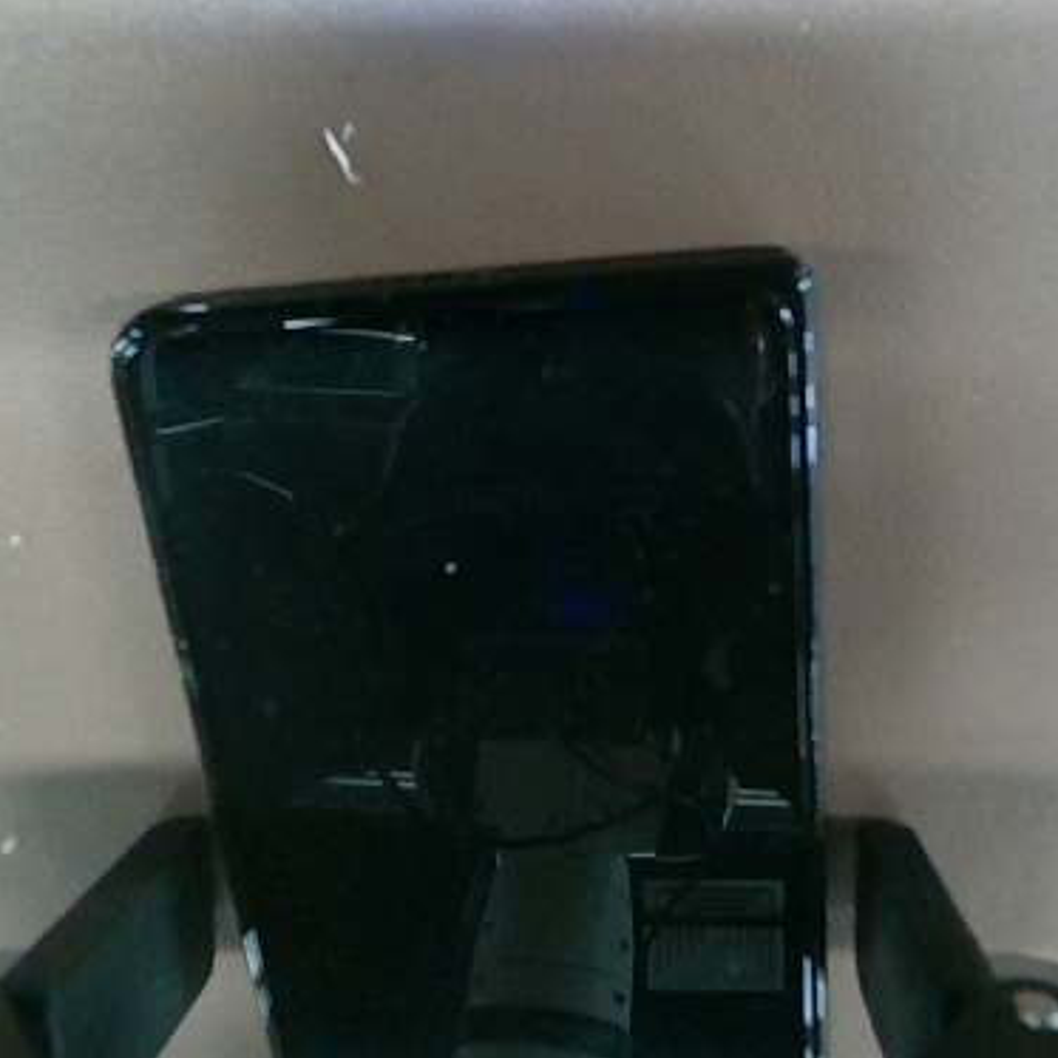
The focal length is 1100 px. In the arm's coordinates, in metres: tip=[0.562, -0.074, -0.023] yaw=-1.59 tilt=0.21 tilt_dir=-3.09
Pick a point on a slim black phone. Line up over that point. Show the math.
Slim black phone: at (500, 648)
Where the gripper would land: (544, 849)
Error right in the picture: about -0.002 m
Error up in the picture: about 0.052 m
Picture right, in the arm's axes = (cos(yaw), sin(yaw)) = (cos(-1.59), sin(-1.59)) = (-0.019, -1.000)
Picture up, in the arm's axes = (-sin(yaw), cos(yaw)) = (1.000, -0.019)
Move = error right * picture right + error up * picture up = -0.002 * (-0.019, -1.000) + 0.052 * (1.000, -0.019) = (0.052, 0.001) m
New position = tip + move = (0.562, -0.074) + (0.052, 0.001) = (0.614, -0.073) m
Length of the move = sqrt(0.052^2 + 0.001^2) = 0.052 m
Lined up to begin with (within 0.02 m)? 0.052 >= 0.02, so no
